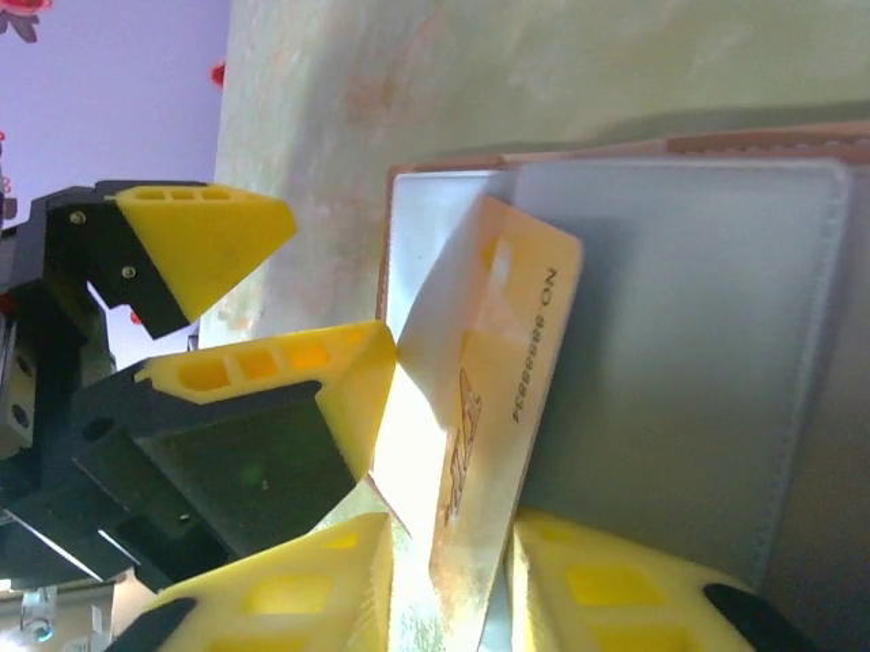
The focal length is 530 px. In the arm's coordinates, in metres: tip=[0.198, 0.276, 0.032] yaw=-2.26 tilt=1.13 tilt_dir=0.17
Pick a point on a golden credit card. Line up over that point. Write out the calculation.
Golden credit card: pixel (503, 408)
Where the gripper would land: (560, 518)
Gap right in the image ≈ 0.001 m
Gap up in the image ≈ 0.022 m
Image right, in the arm's axes = (cos(yaw), sin(yaw)) = (cos(-2.26), sin(-2.26)) = (-0.636, -0.772)
Image up, in the arm's axes = (-sin(yaw), cos(yaw)) = (0.772, -0.636)
Move = gap right × image right + gap up × image up = 0.001 × (-0.636, -0.772) + 0.022 × (0.772, -0.636) = (0.016, -0.015) m
New position = tip + move = (0.198, 0.276) + (0.016, -0.015) = (0.214, 0.261) m
Length of the move = √(0.016² + (-0.015)²) = 0.022 m
Already lined up (within 0.02 m)? 0.022 ≥ 0.02, so no
